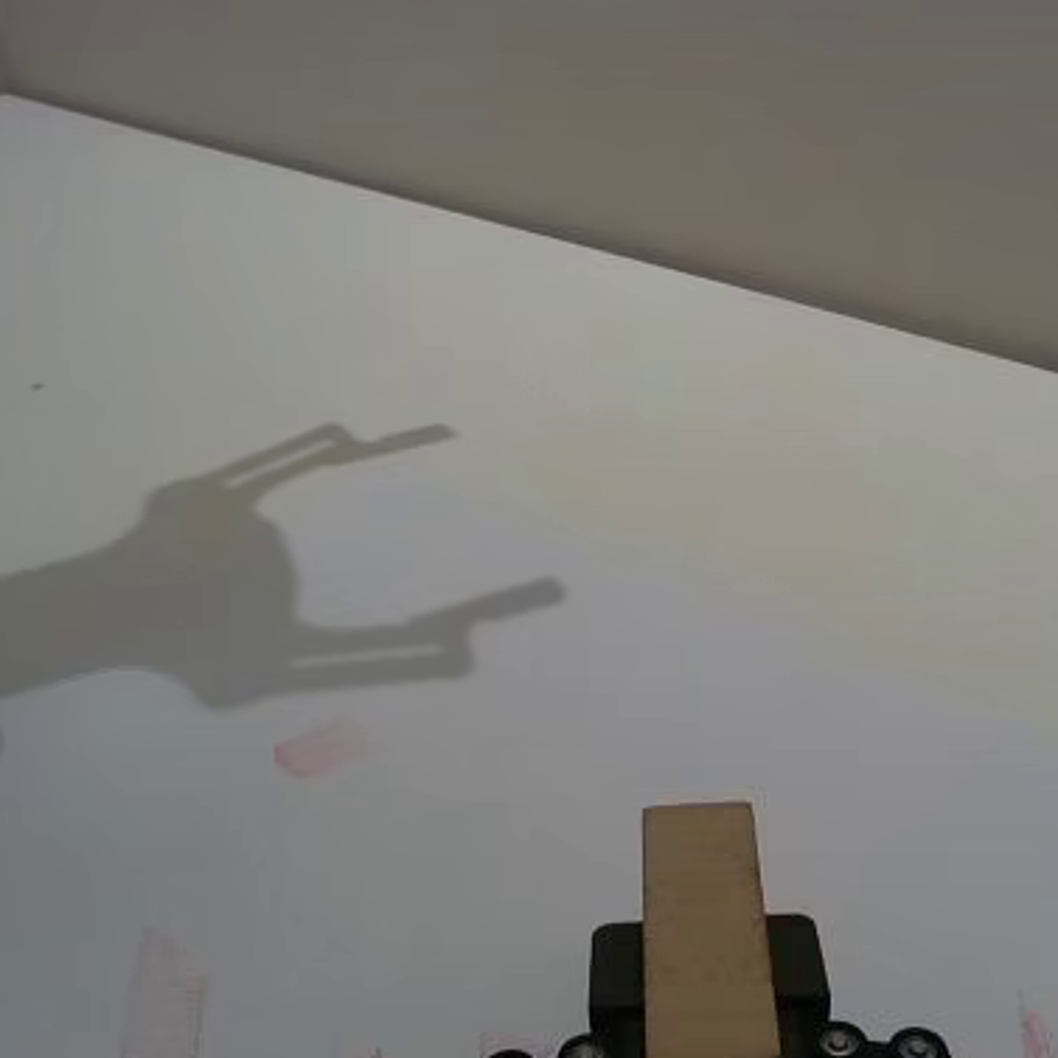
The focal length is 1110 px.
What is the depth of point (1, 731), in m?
0.242
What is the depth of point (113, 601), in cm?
27.3
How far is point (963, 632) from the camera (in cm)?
26.2
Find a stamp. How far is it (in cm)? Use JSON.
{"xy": [705, 969], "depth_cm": 15.3}
